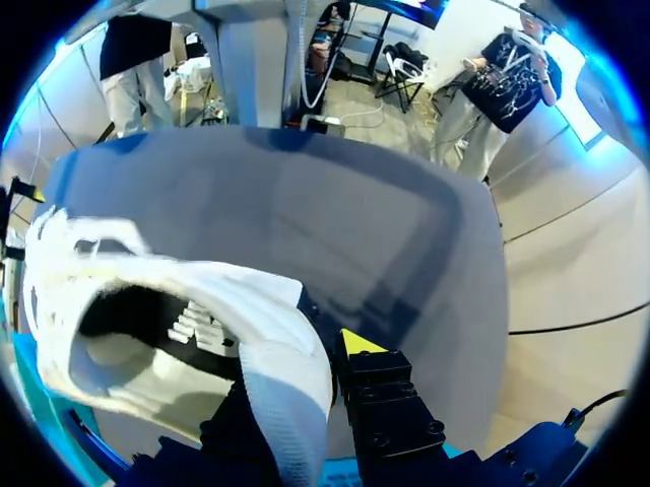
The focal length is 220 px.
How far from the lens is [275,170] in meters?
0.375

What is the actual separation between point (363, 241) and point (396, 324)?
0.152 metres

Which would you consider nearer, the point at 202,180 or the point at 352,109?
the point at 202,180

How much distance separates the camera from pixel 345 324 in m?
0.317

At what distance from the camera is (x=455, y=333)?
1.131 feet

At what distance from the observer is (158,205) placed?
314 mm

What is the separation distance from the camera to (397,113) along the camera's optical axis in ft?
5.608

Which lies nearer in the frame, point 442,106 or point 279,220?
point 279,220

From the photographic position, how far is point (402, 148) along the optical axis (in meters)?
1.530

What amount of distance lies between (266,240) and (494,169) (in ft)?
6.979

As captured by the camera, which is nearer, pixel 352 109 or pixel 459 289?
pixel 459 289

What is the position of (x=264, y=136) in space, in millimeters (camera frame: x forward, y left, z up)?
(397, 124, 237)

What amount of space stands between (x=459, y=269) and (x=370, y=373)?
412mm

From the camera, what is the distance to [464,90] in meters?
0.830

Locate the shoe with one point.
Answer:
[152, 315]

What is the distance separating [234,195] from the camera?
347 mm

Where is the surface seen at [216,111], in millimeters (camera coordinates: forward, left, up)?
(884, 577, 747)

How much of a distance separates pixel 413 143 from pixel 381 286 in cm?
172.7
